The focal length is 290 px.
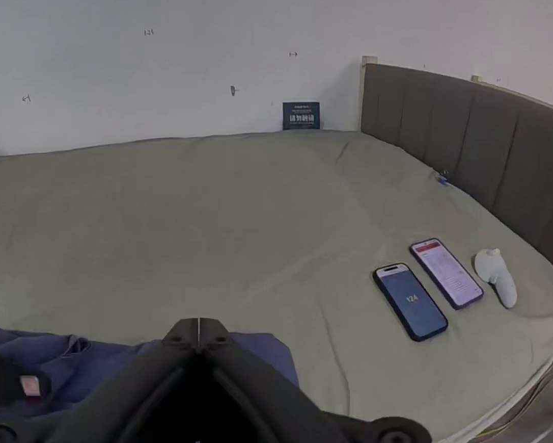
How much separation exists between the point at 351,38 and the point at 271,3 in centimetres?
39.5

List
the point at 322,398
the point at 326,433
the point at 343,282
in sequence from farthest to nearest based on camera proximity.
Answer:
the point at 343,282 → the point at 322,398 → the point at 326,433

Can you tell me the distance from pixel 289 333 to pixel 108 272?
306mm

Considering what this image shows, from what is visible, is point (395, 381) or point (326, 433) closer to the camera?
point (326, 433)

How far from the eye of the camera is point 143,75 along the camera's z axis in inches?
39.55

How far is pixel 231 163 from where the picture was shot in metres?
0.86

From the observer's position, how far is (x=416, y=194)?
68.9 cm

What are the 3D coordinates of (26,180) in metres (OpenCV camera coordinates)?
(-0.818, -0.125, 0.699)

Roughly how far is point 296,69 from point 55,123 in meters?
1.13

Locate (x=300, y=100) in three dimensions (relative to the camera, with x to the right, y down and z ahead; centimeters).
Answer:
(12.7, -53.2, 123.4)

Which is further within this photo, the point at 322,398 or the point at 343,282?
the point at 343,282

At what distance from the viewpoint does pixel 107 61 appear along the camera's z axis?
931 mm

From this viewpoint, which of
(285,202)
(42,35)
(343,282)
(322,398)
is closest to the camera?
(322,398)

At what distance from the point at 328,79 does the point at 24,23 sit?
1.42 m

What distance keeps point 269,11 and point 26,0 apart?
1093 millimetres

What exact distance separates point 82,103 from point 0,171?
1.548 feet

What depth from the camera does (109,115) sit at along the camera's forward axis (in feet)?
3.44

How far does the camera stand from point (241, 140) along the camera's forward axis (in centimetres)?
108.8

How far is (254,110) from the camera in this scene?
3.962 feet

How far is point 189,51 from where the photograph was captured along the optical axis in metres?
1.01

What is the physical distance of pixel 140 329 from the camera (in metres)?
0.35

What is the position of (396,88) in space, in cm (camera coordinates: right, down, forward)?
(46.4, -46.0, 94.7)

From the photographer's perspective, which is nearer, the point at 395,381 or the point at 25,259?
the point at 395,381
